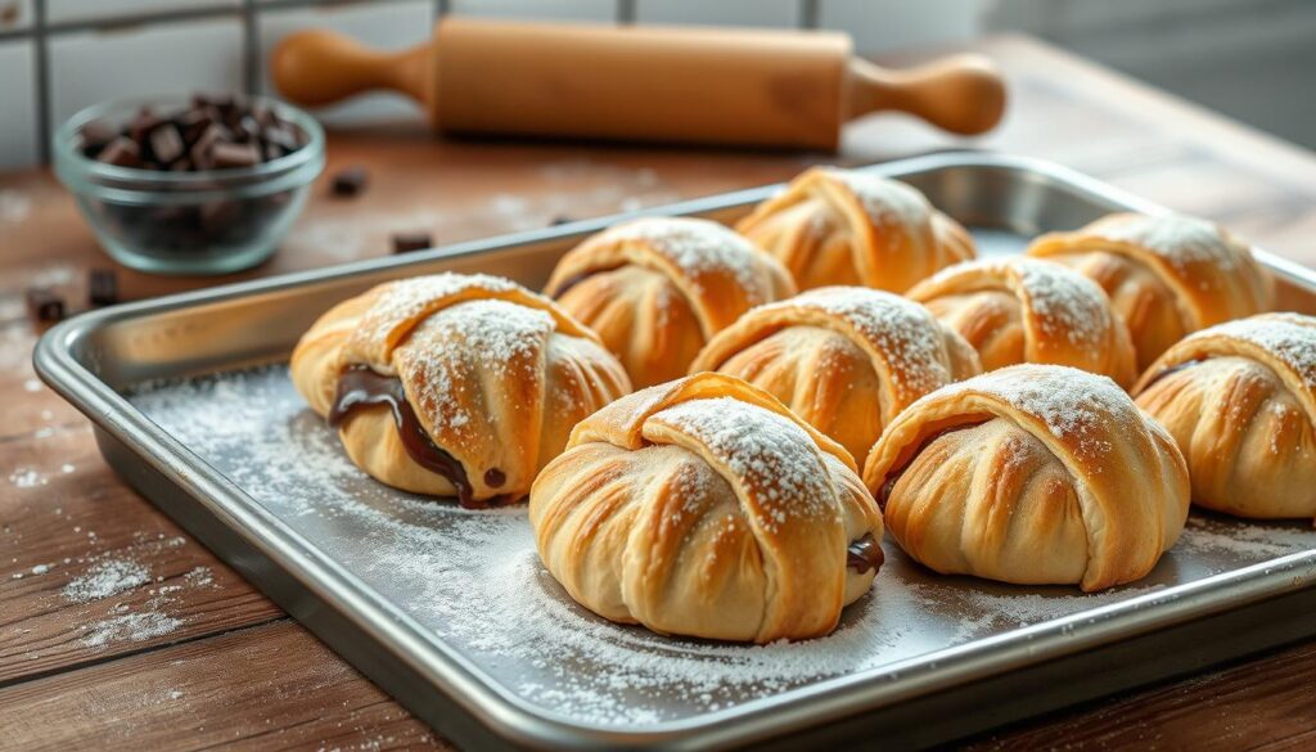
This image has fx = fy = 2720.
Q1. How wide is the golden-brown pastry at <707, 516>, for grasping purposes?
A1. Approximately 118 mm

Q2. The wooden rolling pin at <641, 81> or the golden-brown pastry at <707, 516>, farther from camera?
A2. The wooden rolling pin

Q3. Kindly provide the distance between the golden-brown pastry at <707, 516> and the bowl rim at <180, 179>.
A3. Approximately 360 mm

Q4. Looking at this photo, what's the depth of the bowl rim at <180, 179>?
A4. Approximately 1168 mm

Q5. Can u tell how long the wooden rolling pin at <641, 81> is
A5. Approximately 362 mm

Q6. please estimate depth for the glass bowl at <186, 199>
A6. Approximately 1174 mm

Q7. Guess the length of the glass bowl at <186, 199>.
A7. Approximately 107 mm

